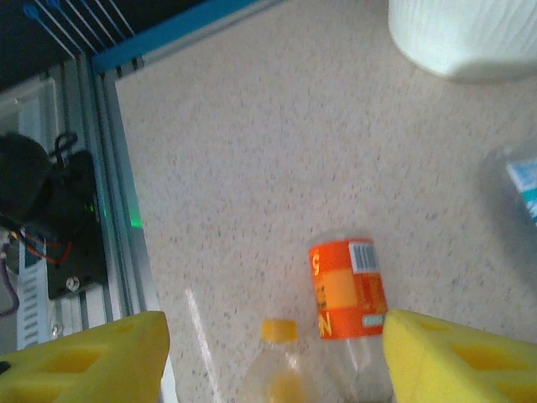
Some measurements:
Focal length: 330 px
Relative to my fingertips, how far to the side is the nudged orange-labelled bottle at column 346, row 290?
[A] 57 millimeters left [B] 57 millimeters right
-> B
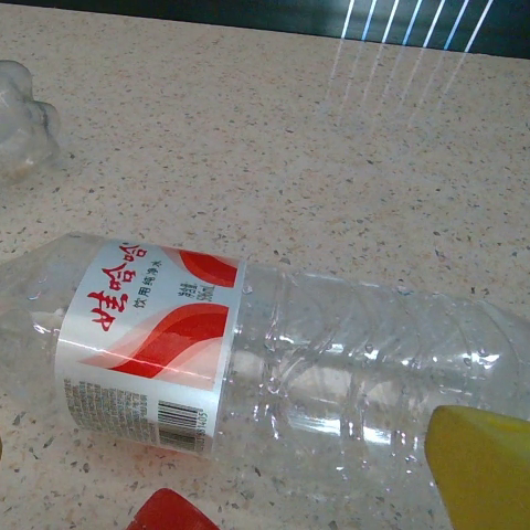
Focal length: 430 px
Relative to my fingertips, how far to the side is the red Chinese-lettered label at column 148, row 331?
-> 17 millimeters left
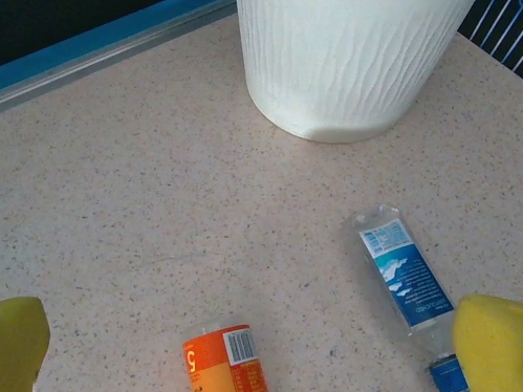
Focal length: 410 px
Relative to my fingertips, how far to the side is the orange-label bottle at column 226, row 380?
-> 14 millimeters left
